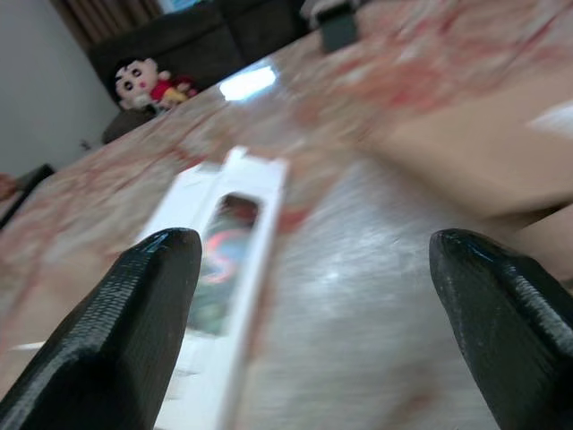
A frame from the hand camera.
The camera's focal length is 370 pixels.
Looking through the camera, the white box at <224, 261> is about 25 centimetres away.
The distance between the lens and point <525, 15> is 42 centimetres.
The photo places point <284, 122> at a depth of 47 centimetres.
Point <247, 225> appears at a camera distance of 29 centimetres.
